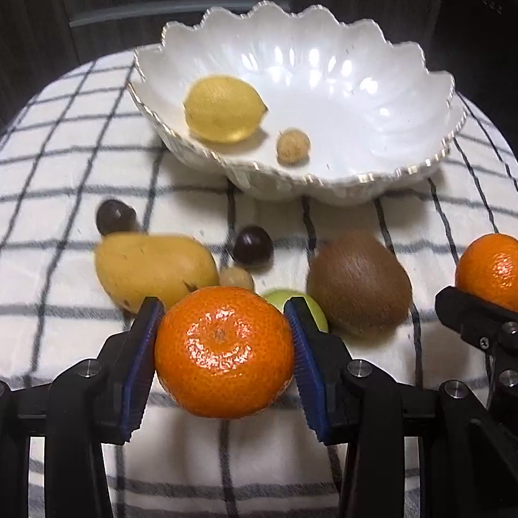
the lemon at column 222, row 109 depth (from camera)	24.3cm
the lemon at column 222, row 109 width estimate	6.5cm
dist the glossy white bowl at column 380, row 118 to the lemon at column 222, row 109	16.6cm
